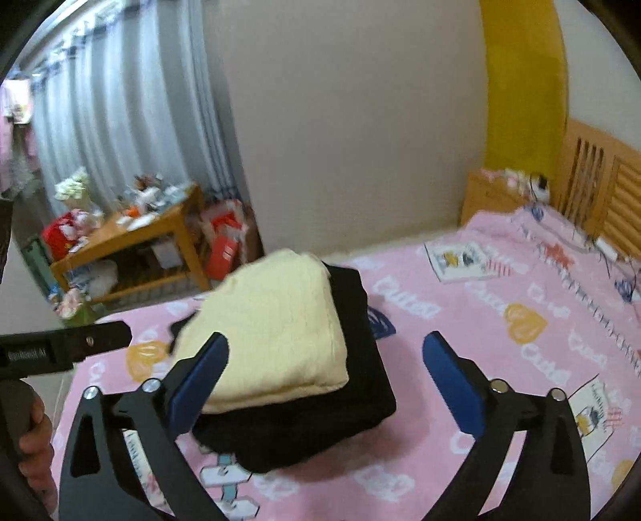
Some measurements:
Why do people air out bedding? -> Airing it out helps remove moisture and stale smells.
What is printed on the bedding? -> It has cartoon-style pictures, lettering and hearts printed on it.
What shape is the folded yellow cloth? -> Roughly square, with rounded corners
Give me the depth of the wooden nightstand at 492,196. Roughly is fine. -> approx. 103 centimetres
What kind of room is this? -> It is a bedroom with a bed and a curtained window.
